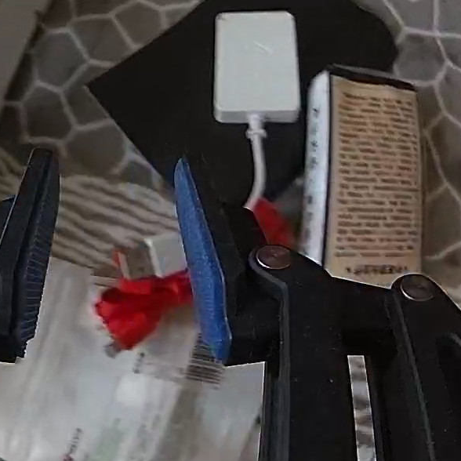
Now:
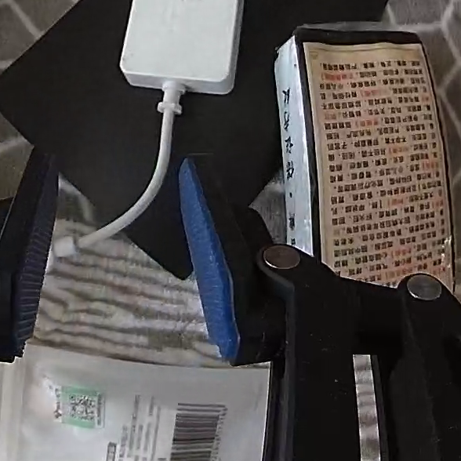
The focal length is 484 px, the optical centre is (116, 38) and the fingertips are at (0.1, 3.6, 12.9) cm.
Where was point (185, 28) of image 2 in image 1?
[261, 76]
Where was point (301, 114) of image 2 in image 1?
[325, 125]
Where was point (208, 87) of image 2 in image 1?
[278, 117]
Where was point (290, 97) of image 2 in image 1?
[318, 113]
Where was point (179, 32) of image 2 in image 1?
[256, 79]
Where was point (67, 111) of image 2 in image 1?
[149, 107]
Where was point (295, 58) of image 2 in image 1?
[325, 86]
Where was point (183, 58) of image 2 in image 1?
[261, 98]
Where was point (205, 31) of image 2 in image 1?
[275, 79]
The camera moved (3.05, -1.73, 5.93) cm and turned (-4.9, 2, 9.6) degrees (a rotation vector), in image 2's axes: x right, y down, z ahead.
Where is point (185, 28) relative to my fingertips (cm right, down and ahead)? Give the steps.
Same point in image 1: (261, 76)
Lens distortion: too large to triangulate
Depth ≈ 16.7 cm
Right of the camera = (x − centre x) × depth / focal length = (185 − 116) × 16.7 / 484 = 2.4 cm
Down from the camera = (y − centre y) × depth / focal length = (28 − 38) × 16.7 / 484 = -0.3 cm
From the fingertips = (right, down, depth) − fingertips = (2.4, -0.3, 16.7) − (0.1, 3.6, 12.9) = (2.3, -3.9, 3.8) cm
Between the fingers? no
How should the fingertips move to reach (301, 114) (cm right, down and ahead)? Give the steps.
Same point in image 1: (325, 125)
Lens distortion: noticeable, but triangulation still works here
With the camera's turn undone = (325, 125) rotated by (4.9, -2, -9.6) degrees = (311, 48)
Shift in y = 48 − 114 = -66 px
Pixels from centre = 48 − 38 = 10 px
Depth = (focal length × move down − pixels from centre × move ahead) / shift = (484 × (-1.73) − 10 × 5.93) / (-66) = (-837.32 − 59.3) / (-66) = -896.62 / (-66) = 13.6 cm
Right of the camera ≈ 5.5 cm
Down from the camera ≈ 2.3 cm
From the fingertips = (right, down, depth) − fingertips = (5.5, 2.3, 13.6) − (0.1, 3.6, 12.9) = (5.4, -1.3, 0.7) cm
Between the fingers? no
